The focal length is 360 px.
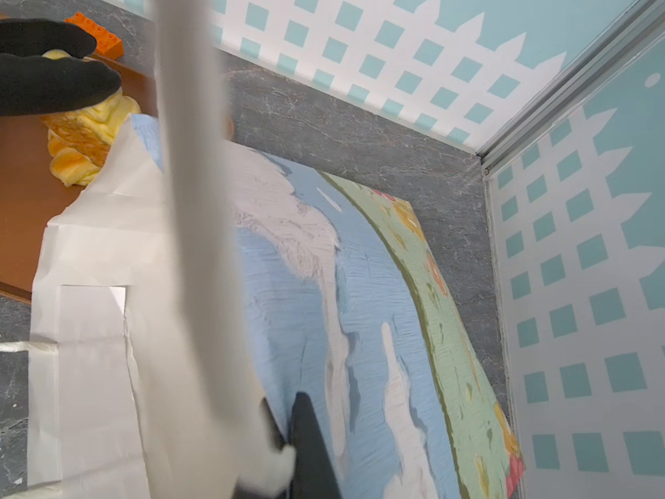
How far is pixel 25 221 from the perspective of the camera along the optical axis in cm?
28.8

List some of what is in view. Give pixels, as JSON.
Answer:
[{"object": "paper bag", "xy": [299, 271]}]

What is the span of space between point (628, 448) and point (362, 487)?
0.372 meters

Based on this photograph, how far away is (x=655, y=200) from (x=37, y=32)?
1.753 feet

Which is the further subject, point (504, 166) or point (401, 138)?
point (504, 166)

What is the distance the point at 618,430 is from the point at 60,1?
2.479 feet

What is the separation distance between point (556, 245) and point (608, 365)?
142 mm

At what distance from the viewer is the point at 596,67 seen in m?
0.463

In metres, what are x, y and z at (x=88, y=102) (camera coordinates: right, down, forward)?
(-0.153, -0.086, 0.198)

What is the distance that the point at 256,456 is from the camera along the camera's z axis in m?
0.074

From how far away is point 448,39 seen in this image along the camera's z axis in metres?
0.476

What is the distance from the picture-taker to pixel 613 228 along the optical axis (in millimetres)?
420

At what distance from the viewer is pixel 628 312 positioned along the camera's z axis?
1.265ft

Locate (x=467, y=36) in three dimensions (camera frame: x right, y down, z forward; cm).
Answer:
(17.2, -26.2, 47.1)

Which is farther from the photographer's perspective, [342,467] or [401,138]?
[401,138]

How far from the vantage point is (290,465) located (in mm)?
73

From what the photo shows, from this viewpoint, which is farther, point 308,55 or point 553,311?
point 308,55

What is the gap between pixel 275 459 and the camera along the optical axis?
0.074m
